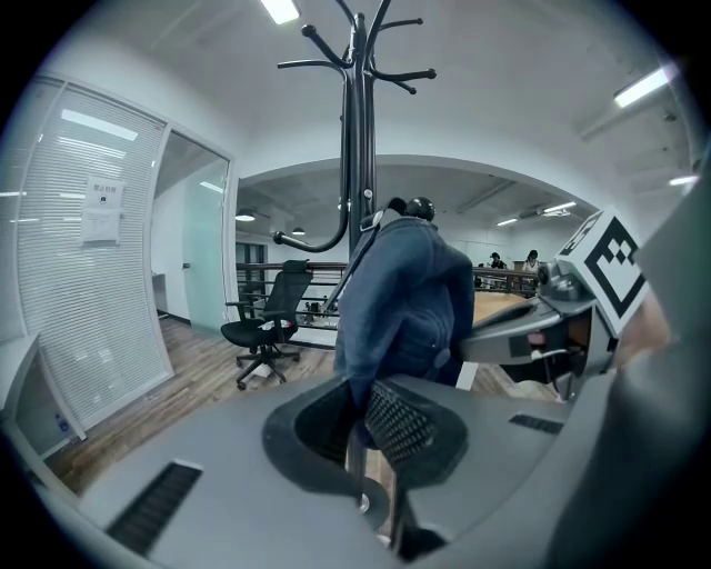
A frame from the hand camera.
What distance is the pole located at (x=356, y=167) from the camera at in feet? Answer: 0.7
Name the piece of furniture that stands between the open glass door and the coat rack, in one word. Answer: Chair
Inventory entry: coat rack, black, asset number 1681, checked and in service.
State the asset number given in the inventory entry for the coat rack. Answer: Asset number 1681
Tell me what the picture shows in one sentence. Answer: A wide-angle view past a grey gripper shows a dark blue garment hanging on a black coat rack, with an office chair, a railing and a glass partition behind it.
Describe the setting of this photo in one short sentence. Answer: It is an indoor office-like space with a wood-look floor and white walls.
